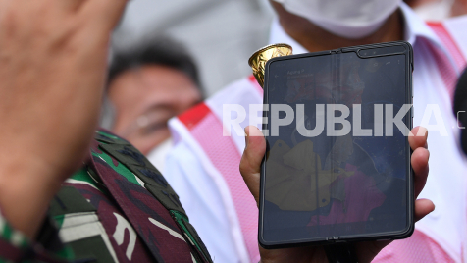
Judging from the image, how far is the tablet screen at (337, 148) from point (412, 167)?
(A) 58 mm (B) 37 mm

(A) 58 mm

Distance of point (68, 153) relative to point (361, 119)?
(A) 261 mm (B) 179 mm

(A) 261 mm

Depth to the tablet screen, please.
(A) 847 mm (B) 253 mm (C) 138 mm (D) 462 mm

(A) 847 mm

From where this photo was taken, how far away is point (441, 53)?
(A) 136 mm (B) 275 mm (C) 555 mm (D) 1121 mm

(D) 1121 mm

What depth does the camera see point (361, 119) at?
(A) 3109 mm (B) 5957 mm (C) 847 mm (D) 1622 mm

(C) 847 mm

Could you check if point (68, 153) is closer to the camera than 490 mm?
(A) Yes (B) No

(B) No

distance camera point (412, 167)
(A) 1966 mm (B) 817 mm (C) 3051 mm (D) 1267 mm

(B) 817 mm

